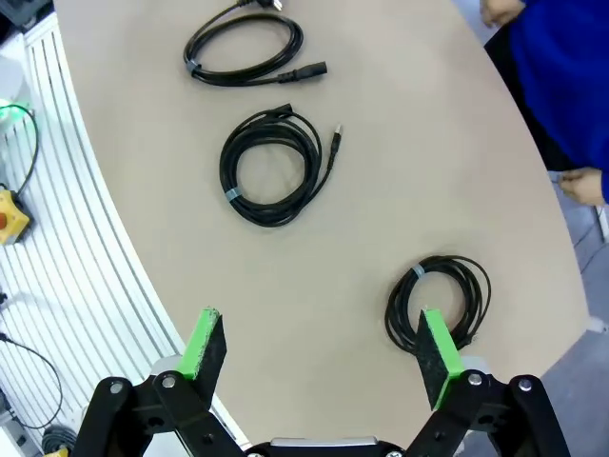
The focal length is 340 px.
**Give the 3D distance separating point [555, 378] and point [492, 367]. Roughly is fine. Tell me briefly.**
approx 154 cm

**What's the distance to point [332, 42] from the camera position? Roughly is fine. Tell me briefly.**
42 cm from the camera.

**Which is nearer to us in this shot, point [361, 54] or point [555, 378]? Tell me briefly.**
Point [361, 54], I think.

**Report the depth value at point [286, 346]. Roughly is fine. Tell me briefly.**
42 cm or so.

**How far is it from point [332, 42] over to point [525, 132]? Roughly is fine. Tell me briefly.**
~33 cm

